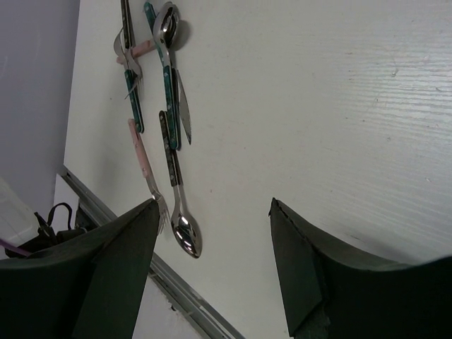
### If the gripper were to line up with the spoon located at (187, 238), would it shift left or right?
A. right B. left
B

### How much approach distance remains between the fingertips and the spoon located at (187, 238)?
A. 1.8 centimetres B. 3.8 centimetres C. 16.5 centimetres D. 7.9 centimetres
D

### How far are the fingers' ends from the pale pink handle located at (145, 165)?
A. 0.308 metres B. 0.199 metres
A

